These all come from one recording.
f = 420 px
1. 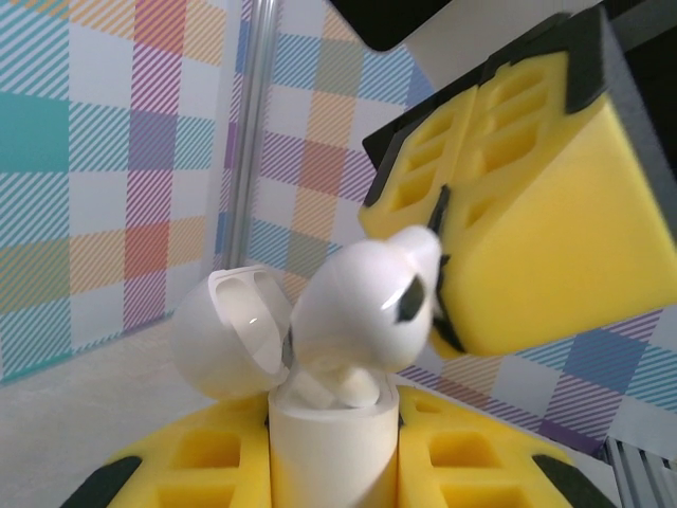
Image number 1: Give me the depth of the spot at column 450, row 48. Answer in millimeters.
I'd say 128 mm.

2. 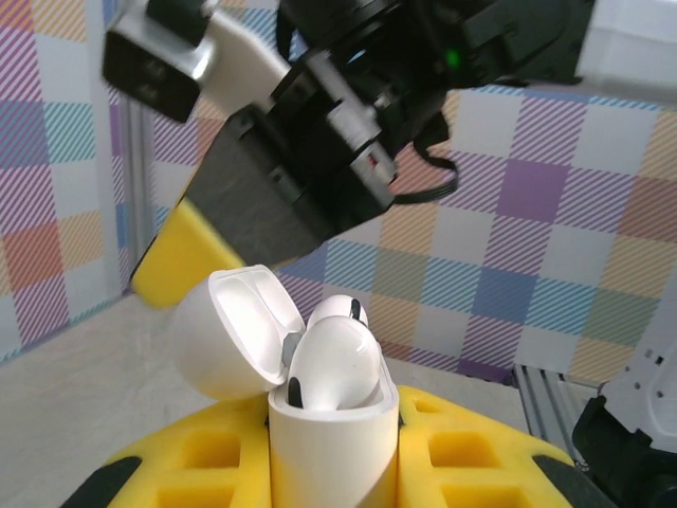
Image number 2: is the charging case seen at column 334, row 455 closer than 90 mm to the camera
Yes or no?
yes

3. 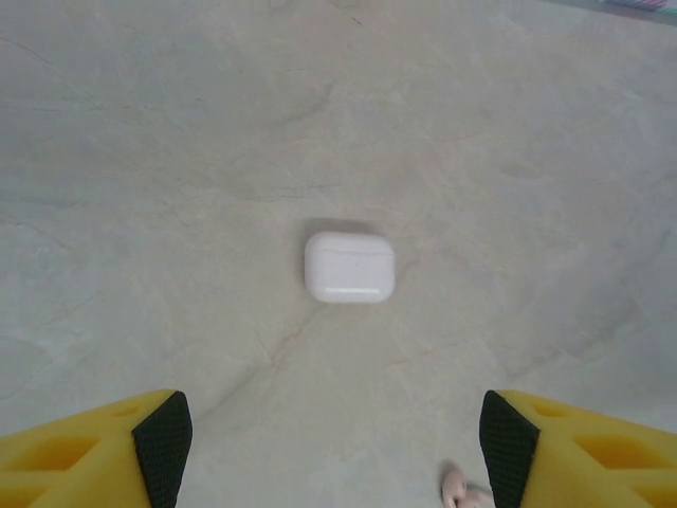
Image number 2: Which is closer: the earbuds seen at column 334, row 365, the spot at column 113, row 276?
The earbuds seen at column 334, row 365, by the look of it.

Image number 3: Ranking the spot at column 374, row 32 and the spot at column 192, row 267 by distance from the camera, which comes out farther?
The spot at column 374, row 32, it's more distant.

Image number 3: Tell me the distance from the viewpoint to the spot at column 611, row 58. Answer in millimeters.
It's roughly 429 mm from the lens.

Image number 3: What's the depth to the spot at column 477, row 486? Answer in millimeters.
Somewhere near 273 mm.

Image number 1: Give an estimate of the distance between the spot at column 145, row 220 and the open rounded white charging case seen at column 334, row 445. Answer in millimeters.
About 685 mm apart.

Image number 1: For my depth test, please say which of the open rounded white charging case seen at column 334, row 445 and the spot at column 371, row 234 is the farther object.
The more distant is the spot at column 371, row 234.

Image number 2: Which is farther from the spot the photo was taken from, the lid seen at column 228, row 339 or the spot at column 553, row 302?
My answer is the spot at column 553, row 302.

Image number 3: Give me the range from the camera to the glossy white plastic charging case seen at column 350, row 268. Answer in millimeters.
The glossy white plastic charging case seen at column 350, row 268 sits about 259 mm away.

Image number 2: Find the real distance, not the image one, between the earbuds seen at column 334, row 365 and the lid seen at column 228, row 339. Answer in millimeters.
My estimate is 17 mm.

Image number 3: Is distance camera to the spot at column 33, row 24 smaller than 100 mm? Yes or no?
no

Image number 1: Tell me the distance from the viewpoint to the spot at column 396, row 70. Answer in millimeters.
The depth is 681 mm.

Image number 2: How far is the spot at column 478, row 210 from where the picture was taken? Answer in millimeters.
The camera is 657 mm from the spot at column 478, row 210.

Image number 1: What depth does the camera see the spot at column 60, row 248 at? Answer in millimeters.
It's 553 mm away.

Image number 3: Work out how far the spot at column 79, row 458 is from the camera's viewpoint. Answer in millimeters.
Maybe 69 mm.

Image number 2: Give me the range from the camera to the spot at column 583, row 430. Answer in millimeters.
Maybe 389 mm.

